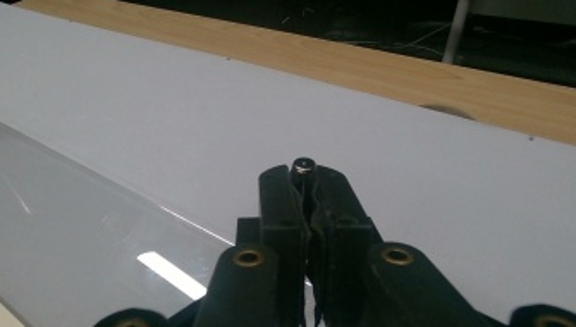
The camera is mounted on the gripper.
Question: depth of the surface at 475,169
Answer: 188 mm

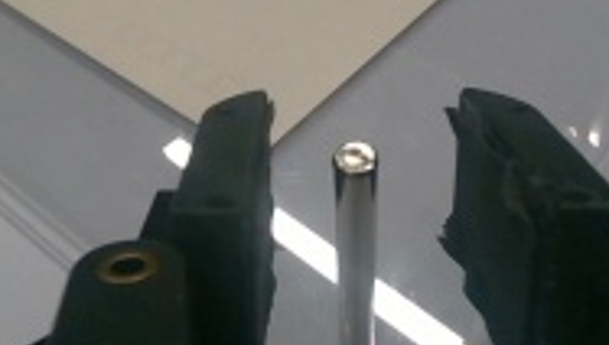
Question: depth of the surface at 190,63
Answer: 216 mm

